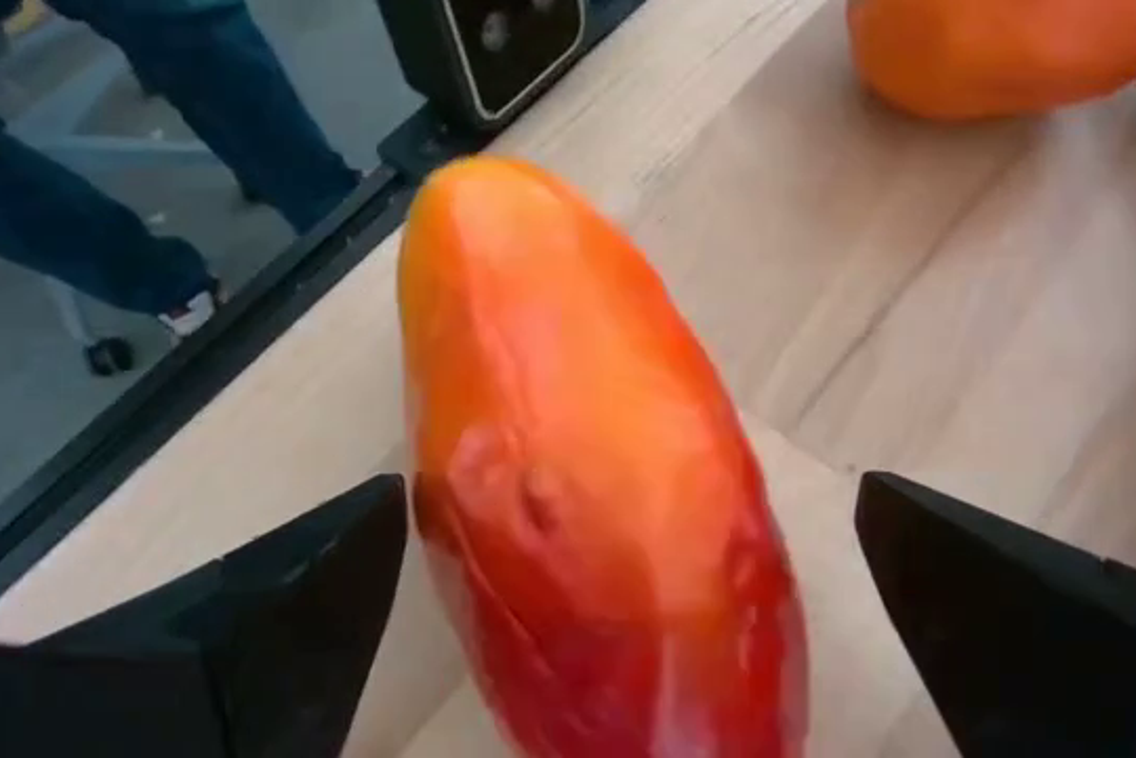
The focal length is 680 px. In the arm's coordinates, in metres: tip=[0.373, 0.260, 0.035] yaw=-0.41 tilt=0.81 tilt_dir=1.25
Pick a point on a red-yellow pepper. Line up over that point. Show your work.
Red-yellow pepper: at (594, 485)
Spot straight below the gripper: (630, 498)
Gap right in the image ≈ -0.005 m
Gap up in the image ≈ -0.003 m
Image right, in the arm's axes = (cos(yaw), sin(yaw)) = (cos(-0.41), sin(-0.41)) = (0.917, -0.399)
Image up, in the arm's axes = (-sin(yaw), cos(yaw)) = (0.399, 0.917)
Move = gap right · image right + gap up · image up = -0.005 · (0.917, -0.399) + (-0.003) · (0.399, 0.917) = (-0.006, -0.001) m
Target = tip + move = (0.373, 0.260) + (-0.006, -0.001) = (0.367, 0.259) m
Length of the move = √((-0.006)² + (-0.001)²) = 0.006 m
Already lined up (within 0.02 m)? 0.006 < 0.02, so yes
